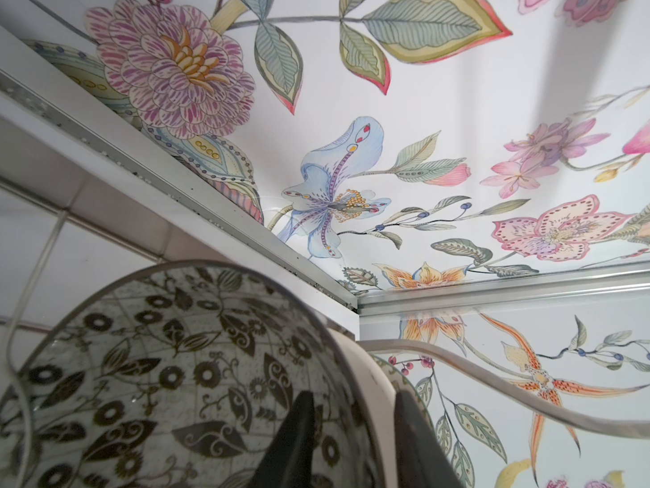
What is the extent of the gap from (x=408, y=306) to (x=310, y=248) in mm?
253

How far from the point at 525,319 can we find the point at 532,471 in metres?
0.203

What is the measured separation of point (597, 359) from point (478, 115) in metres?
0.437

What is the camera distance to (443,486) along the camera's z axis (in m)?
0.059

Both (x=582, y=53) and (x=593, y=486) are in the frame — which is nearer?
(x=582, y=53)

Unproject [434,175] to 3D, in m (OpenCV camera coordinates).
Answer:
(0.108, -0.063, 0.282)

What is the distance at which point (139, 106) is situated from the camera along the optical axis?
0.205m

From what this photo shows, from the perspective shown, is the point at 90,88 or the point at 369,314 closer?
the point at 90,88

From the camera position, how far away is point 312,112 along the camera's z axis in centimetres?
22.0

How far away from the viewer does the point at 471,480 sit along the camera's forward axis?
43.5 centimetres

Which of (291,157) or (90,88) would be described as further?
(291,157)

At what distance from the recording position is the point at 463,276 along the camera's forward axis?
489mm

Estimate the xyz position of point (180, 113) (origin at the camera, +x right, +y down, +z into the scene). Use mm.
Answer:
(-97, -83, 212)

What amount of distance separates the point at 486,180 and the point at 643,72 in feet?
0.413

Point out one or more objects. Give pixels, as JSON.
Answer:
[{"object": "black-and-white floral bowl", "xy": [158, 400]}]

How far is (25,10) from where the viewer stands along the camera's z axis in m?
0.156

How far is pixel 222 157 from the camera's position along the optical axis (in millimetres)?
253

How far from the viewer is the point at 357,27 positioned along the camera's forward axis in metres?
0.168
